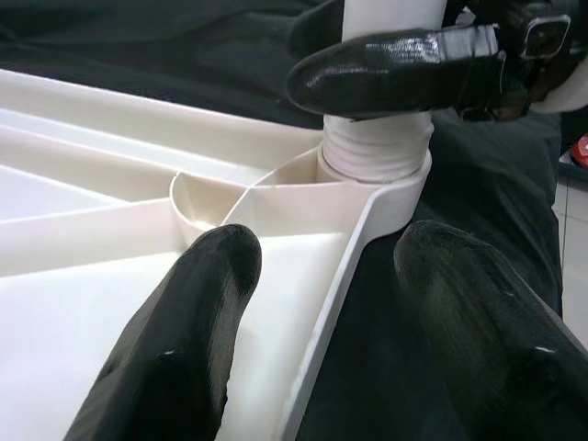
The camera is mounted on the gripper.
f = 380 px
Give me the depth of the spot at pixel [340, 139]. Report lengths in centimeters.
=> Roughly 13.7 centimeters.
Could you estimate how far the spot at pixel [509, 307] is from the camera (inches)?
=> Roughly 2.4 inches.
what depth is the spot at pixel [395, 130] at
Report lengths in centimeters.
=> I'd estimate 12.4 centimeters.
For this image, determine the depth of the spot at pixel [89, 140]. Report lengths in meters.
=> It's about 0.208 meters away.
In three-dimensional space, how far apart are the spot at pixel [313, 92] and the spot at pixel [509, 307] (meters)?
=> About 0.082 meters.
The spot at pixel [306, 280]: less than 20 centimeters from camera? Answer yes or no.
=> Yes.
